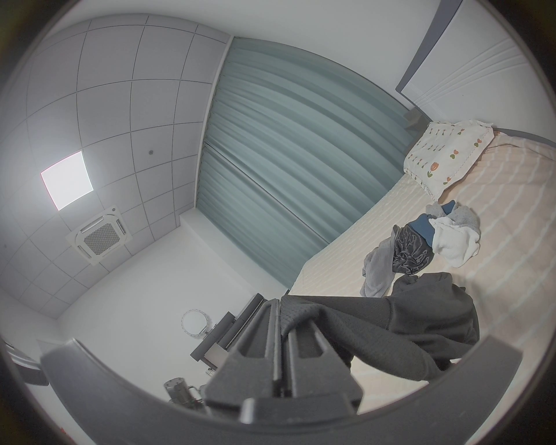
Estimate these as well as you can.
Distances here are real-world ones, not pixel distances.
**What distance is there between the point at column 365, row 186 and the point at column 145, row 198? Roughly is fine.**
3.1 meters.

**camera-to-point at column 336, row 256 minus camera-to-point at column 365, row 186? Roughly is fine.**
-0.2 meters.

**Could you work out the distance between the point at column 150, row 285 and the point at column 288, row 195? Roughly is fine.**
3.1 meters.

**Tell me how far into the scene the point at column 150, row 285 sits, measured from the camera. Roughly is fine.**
2.2 meters.

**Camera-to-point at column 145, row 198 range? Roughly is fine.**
1.9 meters.

